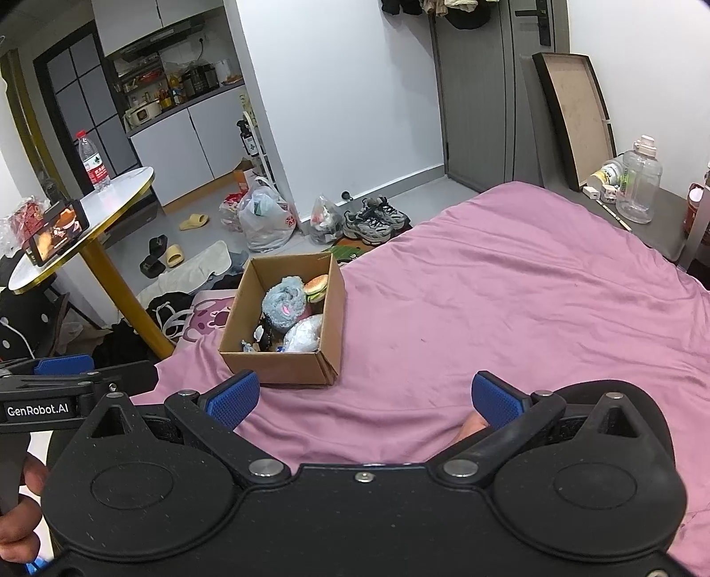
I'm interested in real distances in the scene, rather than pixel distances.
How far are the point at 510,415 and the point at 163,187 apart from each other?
2573 millimetres

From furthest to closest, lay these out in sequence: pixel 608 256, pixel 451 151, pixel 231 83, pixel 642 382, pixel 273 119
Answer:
pixel 231 83 > pixel 451 151 > pixel 273 119 > pixel 608 256 > pixel 642 382

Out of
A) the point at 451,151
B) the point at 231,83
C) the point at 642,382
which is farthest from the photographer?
the point at 231,83

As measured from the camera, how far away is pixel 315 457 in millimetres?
376

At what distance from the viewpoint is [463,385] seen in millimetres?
413

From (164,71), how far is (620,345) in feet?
9.71

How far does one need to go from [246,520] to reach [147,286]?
1836 millimetres

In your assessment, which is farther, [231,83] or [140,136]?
[231,83]

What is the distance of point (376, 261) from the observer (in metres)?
0.64

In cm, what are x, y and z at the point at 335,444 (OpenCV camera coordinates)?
(-3.9, 19.1, 38.3)

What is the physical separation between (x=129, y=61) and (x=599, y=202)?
2.97m

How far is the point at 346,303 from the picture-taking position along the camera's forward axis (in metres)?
0.58

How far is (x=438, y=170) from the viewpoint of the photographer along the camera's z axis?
1748 mm

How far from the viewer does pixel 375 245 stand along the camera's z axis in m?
1.42

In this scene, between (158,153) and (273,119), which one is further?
(158,153)

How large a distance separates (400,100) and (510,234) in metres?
1.15

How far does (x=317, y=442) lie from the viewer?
0.39 meters

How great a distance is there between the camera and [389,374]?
455 mm

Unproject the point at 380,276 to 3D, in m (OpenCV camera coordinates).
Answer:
(0.025, -0.029, 0.612)

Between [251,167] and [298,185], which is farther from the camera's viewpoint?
[251,167]

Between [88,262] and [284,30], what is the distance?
42.98 inches

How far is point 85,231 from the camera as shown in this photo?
1.667 ft

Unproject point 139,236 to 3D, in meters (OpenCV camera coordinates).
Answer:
(-1.682, -0.414, 1.998)
